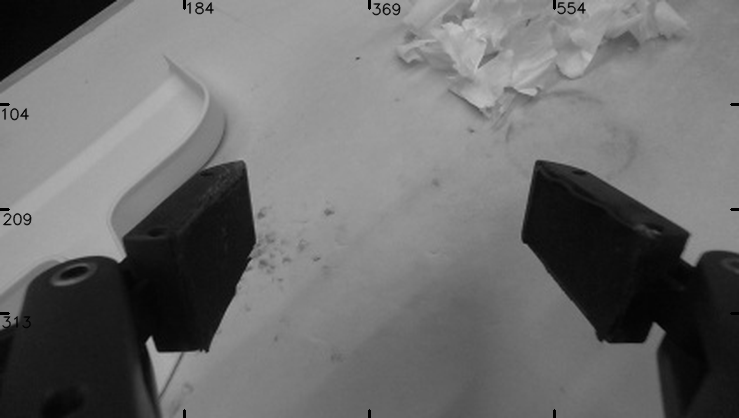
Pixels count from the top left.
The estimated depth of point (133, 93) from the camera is 10 in.
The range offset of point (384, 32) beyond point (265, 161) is 1 in.
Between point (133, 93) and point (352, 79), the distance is 6 in.
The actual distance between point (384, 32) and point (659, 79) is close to 5 in.
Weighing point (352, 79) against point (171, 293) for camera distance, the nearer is point (171, 293).
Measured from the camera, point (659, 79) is 6 in away.
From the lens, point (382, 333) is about 5 in away.
